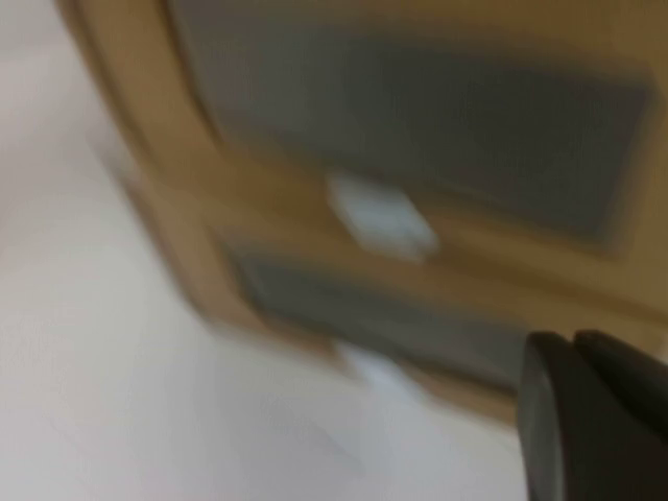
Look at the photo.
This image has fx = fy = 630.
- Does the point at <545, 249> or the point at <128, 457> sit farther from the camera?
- The point at <128, 457>.
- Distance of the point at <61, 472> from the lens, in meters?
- 0.439 m.
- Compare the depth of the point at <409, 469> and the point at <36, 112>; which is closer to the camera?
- The point at <409, 469>.
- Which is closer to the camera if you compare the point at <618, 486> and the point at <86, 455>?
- The point at <618, 486>.
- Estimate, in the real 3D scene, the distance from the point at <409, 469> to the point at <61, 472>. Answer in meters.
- 0.239 m.
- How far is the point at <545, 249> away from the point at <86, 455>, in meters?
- 0.344 m.
